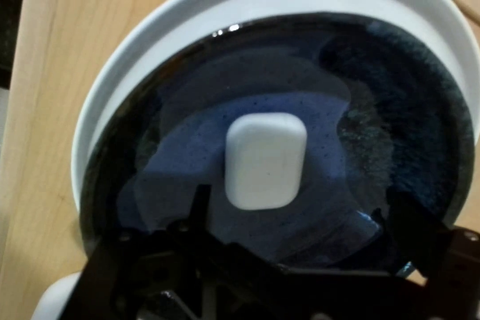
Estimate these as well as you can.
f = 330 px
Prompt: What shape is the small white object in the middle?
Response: A rounded rectangle

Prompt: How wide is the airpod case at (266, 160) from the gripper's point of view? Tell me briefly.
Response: Close to 4.5 centimeters.

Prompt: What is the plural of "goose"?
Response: Geese

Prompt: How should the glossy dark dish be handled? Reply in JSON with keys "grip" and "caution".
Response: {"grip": "hold the rim gently but securely", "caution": "keep it level and avoid knocking it, as it may chip"}

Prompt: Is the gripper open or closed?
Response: Open

